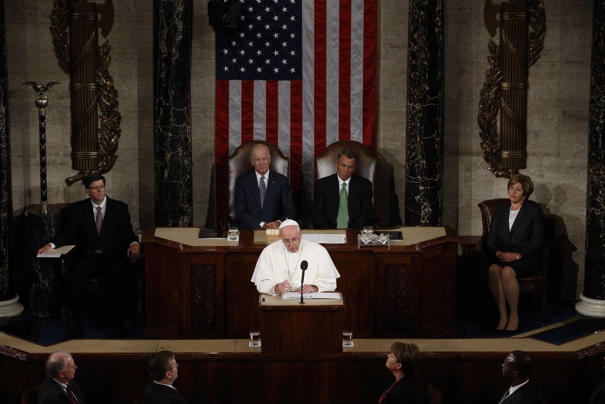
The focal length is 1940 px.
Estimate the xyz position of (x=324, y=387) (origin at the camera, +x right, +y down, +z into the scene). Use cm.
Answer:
(16, 136, 1421)

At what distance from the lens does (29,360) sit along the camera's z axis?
14.3 metres

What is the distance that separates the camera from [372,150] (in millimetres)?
21905

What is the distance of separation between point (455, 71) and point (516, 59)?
2.47 ft

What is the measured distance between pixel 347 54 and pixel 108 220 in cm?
375

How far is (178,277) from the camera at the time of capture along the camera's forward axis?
720 inches

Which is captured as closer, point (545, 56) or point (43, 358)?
point (43, 358)

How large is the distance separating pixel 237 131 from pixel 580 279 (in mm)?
4343

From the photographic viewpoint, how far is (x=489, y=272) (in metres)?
20.1

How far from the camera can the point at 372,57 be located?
2219 cm

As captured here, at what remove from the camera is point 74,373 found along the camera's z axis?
545 inches

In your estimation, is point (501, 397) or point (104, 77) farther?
point (104, 77)

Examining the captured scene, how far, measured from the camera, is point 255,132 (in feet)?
73.6

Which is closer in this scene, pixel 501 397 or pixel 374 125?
pixel 501 397

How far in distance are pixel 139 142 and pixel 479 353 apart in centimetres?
904

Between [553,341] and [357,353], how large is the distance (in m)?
5.55

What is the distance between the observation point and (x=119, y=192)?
2256 cm

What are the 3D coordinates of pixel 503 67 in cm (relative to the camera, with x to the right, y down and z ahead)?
(227, -152, 2203)

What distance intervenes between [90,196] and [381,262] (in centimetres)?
358

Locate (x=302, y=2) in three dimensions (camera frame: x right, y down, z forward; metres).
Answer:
(-0.01, -2.24, 21.93)

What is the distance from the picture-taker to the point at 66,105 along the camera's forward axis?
22143 mm
